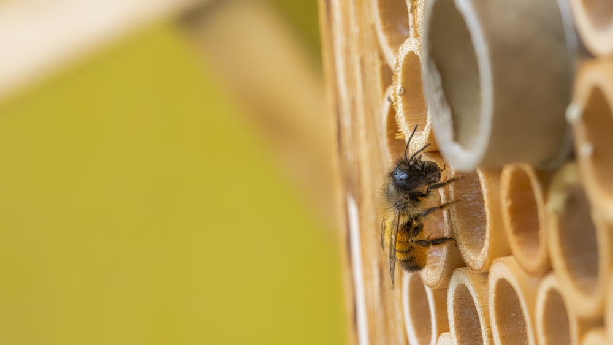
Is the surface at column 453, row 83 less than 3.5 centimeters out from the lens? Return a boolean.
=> False
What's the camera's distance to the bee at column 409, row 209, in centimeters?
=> Its depth is about 8.4 centimeters.
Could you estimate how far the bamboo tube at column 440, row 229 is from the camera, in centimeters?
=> Maybe 8.4 centimeters.
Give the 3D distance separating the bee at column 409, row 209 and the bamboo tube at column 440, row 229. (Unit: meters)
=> 0.003 meters
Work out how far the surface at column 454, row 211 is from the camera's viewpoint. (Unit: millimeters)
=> Around 76 millimeters.
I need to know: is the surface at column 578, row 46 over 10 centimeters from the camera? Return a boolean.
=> False
